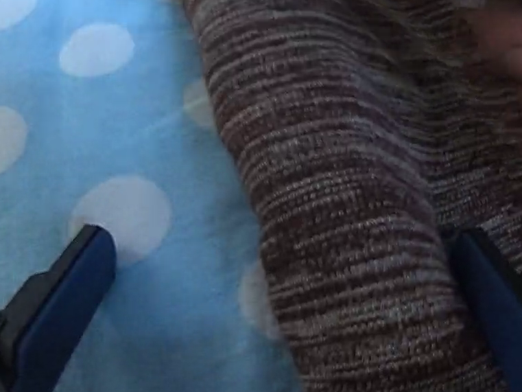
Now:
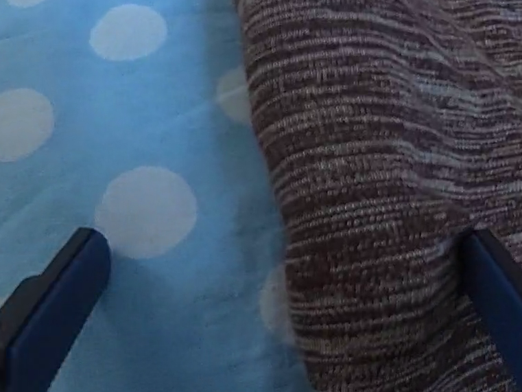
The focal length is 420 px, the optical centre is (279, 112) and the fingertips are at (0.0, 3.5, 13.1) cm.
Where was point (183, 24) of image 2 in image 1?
[149, 40]
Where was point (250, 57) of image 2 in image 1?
[206, 64]
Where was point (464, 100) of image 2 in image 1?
[415, 94]
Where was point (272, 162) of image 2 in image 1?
[235, 157]
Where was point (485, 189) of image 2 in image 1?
[445, 182]
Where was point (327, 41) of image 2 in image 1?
[275, 37]
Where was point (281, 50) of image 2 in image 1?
[233, 52]
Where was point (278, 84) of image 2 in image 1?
[232, 83]
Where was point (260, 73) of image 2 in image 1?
[216, 77]
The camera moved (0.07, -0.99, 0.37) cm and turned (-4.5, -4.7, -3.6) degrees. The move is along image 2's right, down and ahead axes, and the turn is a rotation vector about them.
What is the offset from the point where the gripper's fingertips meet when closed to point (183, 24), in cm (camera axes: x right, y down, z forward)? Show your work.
In image 1: (149, 40)
Lens distortion: small
Corrected for the turn = (149, 40) rotated by (4.5, 4.7, 3.6) degrees = (190, 0)
Parallax in y = 0 - 24 = -24 px
Pixels from centre = 0 - 112 = -112 px
Depth = (focal length * move down - pixels from centre * move ahead) / parallax = (420 * (-0.99) - (-112) * 0.37) / (-24) = (-415.8 - (-41.44)) / (-24) = -374.36 / (-24) = 15.6 cm
Right of the camera ≈ -3.7 cm
Down from the camera ≈ -3.4 cm
Offset = (right, down, depth) - fingertips = (-3.7, -3.4, 15.6) - (0.0, 3.5, 13.1) = (-3.7, -6.9, 2.5) cm
Would closing now pinch that exact spot? no
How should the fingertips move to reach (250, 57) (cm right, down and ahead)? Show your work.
In image 1: (206, 64)
Lens distortion: small
Corrected for the turn = (206, 64) rotated by (4.5, 4.7, 3.6) degrees = (245, 27)
Parallax in y = 27 - 57 = -30 px
Pixels from centre = 27 - 112 = -85 px
Depth = (focal length * move down - pixels from centre * move ahead) / parallax = (420 * (-0.99) - (-85) * 0.37) / (-30) = (-415.8 - (-31.45)) / (-30) = -384.35 / (-30) = 12.8 cm
Right of the camera = (x - centre x) * depth / focal length = (250 - 279) * 12.8 / 420 = -0.9 cm
Down from the camera = (y - centre y) * depth / focal length = (57 - 112) * 12.8 / 420 = -1.7 cm
Offset = (right, down, depth) - fingertips = (-0.9, -1.7, 12.8) - (0.0, 3.5, 13.1) = (-0.9, -5.2, -0.3) cm
Would closing now pinch that exact spot? no
